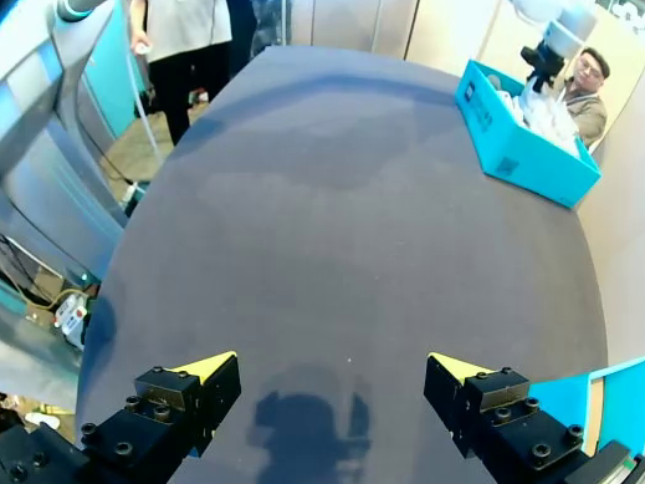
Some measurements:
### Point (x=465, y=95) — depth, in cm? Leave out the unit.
55.3

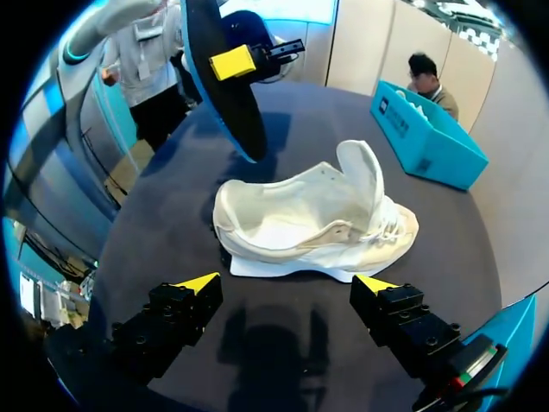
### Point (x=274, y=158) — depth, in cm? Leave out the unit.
36.7

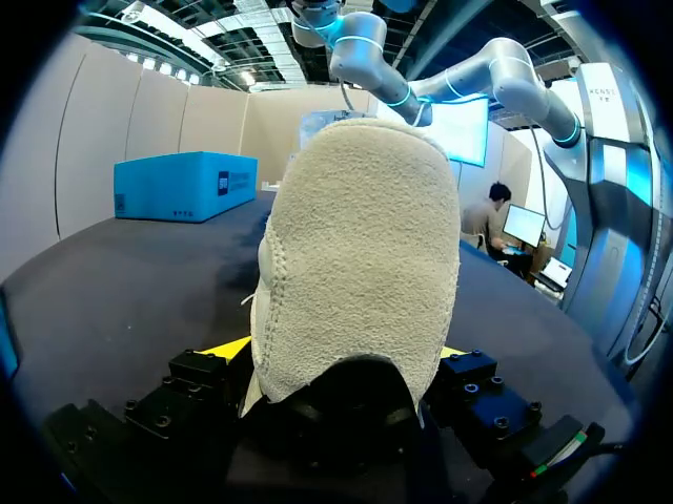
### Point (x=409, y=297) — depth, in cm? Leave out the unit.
6.3

